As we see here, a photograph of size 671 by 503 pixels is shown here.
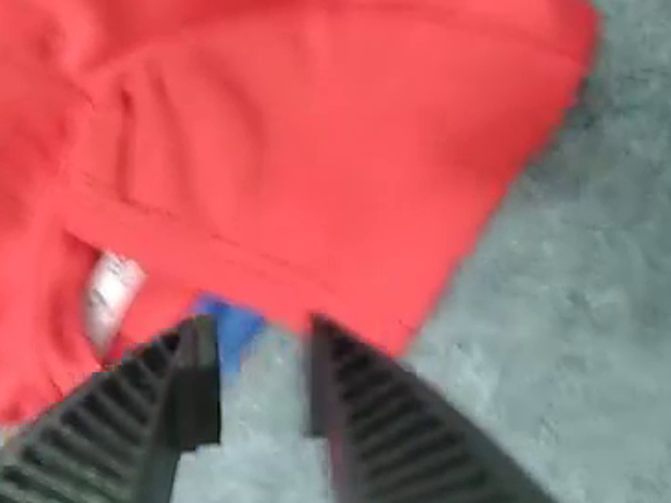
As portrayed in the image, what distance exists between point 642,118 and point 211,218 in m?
0.119

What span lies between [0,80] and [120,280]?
0.068m

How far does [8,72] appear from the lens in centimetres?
17.1

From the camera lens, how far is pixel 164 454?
11.0 cm

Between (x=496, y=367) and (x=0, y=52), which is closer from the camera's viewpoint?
(x=0, y=52)

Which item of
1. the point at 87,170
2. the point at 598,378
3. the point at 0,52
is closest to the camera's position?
the point at 0,52

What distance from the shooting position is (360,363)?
0.121m

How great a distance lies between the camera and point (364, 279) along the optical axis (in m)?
0.230

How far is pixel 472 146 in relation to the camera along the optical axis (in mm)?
220

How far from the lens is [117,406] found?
10.9 centimetres

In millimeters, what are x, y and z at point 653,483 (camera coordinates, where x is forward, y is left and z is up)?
(235, -84, -61)

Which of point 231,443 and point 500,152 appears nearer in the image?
point 500,152

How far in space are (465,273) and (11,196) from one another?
0.123 metres

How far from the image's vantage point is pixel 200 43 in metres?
0.188

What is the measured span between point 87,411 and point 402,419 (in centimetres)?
4.0

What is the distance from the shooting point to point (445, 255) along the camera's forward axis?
23.0 centimetres

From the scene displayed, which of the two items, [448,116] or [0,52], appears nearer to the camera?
[0,52]

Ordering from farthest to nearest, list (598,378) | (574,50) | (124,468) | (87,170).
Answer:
(598,378)
(574,50)
(87,170)
(124,468)

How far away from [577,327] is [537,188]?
3.9cm

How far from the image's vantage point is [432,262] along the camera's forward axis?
231 mm

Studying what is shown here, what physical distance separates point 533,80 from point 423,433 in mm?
133

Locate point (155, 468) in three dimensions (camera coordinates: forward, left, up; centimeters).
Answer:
(10.4, 2.2, -2.7)

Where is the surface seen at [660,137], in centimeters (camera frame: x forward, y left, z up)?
(23.0, -8.7, 3.1)
